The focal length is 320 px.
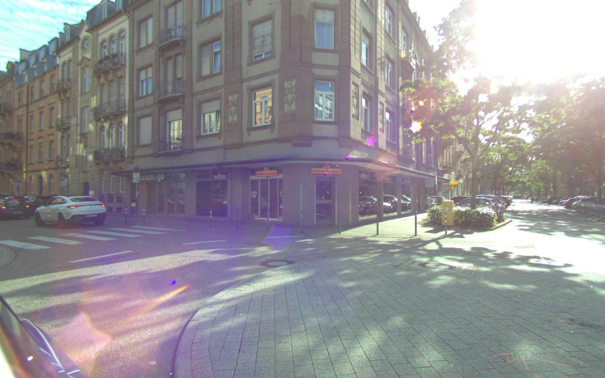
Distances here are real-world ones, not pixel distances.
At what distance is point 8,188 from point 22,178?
5.65 m

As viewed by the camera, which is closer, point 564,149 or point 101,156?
point 101,156

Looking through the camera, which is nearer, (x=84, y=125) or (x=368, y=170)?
(x=368, y=170)

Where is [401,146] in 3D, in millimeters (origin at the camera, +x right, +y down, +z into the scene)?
(7198, -3010, 22928)

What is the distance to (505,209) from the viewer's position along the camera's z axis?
69.6ft

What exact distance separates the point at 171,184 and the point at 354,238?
1716 centimetres

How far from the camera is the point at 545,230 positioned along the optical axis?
15023 millimetres

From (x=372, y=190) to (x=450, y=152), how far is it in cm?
2884

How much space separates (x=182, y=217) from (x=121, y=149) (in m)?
8.83

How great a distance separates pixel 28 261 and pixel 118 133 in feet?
66.2

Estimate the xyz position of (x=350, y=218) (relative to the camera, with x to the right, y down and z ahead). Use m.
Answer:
(2.37, 1.39, 15.58)

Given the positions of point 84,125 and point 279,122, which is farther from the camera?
point 84,125

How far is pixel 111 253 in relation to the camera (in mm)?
8524

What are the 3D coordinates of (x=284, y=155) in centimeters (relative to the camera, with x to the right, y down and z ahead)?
(-92, -165, 1584)

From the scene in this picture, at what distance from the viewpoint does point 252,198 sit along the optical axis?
17.9 m

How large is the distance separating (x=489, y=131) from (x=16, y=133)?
48975mm

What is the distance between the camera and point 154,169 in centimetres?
1963

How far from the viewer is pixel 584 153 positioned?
32.0 meters

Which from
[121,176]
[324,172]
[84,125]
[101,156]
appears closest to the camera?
[324,172]

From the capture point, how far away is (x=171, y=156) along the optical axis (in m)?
20.9

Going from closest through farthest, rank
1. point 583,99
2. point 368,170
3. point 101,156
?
point 368,170 → point 101,156 → point 583,99

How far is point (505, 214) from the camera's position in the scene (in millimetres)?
19699

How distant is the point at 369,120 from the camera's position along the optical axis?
18702mm
